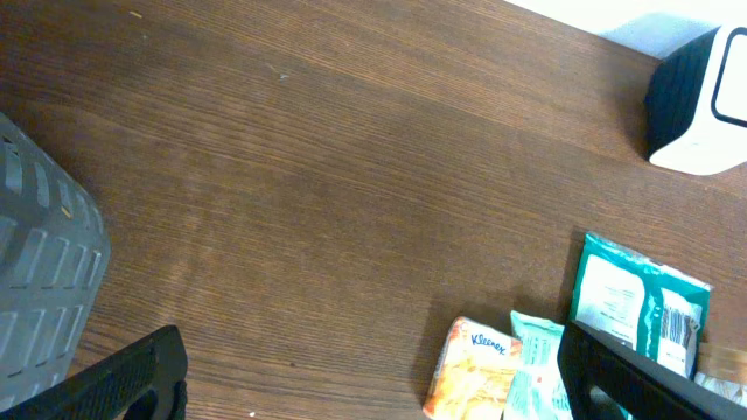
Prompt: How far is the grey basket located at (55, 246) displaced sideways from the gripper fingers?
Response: 15.8 centimetres left

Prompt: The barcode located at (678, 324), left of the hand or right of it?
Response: Right

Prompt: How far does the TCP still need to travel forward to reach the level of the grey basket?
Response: 8.8 centimetres

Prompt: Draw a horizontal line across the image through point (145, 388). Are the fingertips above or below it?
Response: Above

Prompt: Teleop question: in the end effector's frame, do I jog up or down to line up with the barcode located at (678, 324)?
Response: Down

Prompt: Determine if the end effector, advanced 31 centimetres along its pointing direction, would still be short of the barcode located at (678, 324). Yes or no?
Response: No

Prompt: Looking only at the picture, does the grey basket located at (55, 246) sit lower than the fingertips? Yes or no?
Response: No

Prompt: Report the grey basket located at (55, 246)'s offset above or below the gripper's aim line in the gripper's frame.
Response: 2.6 centimetres down

